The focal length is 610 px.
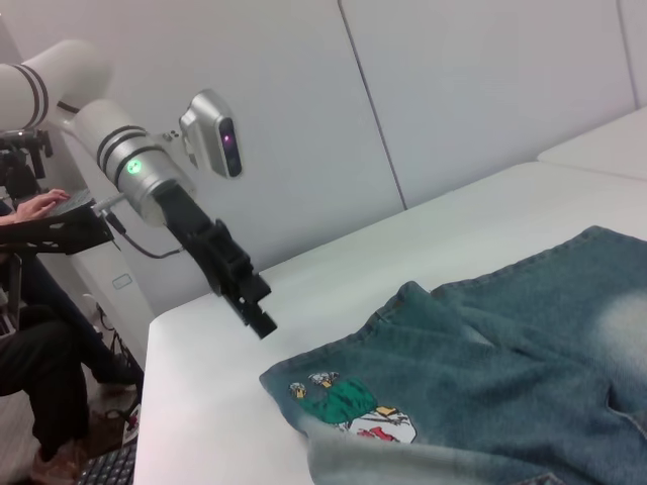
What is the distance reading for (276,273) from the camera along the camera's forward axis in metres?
0.836

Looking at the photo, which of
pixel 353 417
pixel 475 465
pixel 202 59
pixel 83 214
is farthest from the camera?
pixel 83 214

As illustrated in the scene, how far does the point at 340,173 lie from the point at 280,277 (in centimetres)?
17.4

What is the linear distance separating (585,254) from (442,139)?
14.20 inches

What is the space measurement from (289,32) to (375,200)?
0.260 metres

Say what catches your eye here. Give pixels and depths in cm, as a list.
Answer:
- seated person [29, 334]: 169.1 cm
- shorts [504, 374]: 41.9 cm

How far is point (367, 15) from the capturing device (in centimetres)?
81.3

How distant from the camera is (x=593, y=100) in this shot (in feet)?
3.027

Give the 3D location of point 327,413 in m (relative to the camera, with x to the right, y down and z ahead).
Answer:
(-0.002, 0.130, 0.469)

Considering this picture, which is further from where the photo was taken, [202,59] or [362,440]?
[202,59]

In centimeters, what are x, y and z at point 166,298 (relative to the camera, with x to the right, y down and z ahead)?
(-23.0, 7.7, 86.2)

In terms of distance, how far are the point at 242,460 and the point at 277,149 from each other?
0.474 metres

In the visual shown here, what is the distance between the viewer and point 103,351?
7.212 ft

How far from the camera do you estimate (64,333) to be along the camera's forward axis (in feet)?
5.724

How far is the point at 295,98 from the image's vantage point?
823 mm

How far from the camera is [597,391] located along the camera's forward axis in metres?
0.375

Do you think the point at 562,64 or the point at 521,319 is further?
the point at 562,64

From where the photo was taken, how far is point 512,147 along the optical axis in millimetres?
916
